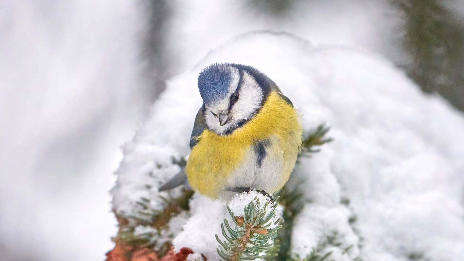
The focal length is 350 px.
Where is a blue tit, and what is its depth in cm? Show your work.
Position in the image: (240, 134)
Edges: (221, 197), (254, 68)
Apparent span = √((254 − 221)² + (197 − 68)²) = 133 px
Real span ≈ 6.8 cm
Distance = focal length × real span ÷ apparent span = 350 × 6.8 ÷ 133 = 17.9 cm
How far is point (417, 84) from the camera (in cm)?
25.6
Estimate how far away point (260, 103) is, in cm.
18.8
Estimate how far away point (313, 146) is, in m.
0.208
